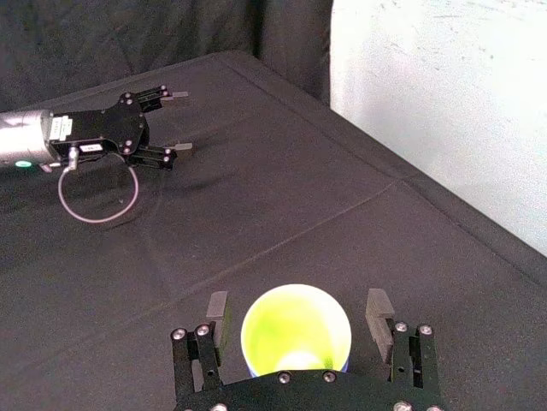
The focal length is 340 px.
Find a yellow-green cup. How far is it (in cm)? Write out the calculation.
Position in the image: (295, 329)
Edge pixels: (241, 332), (348, 325)
Apparent span = sqrt((348 - 241)^2 + (332 - 325)^2) = 107 px
True span ≈ 6.8 cm
Distance from the camera = focal length * true span / apparent span = 340 * 6.8 / 107 = 21.6 cm
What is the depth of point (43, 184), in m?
0.49
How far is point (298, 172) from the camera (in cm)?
46.2
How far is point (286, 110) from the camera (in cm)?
58.4
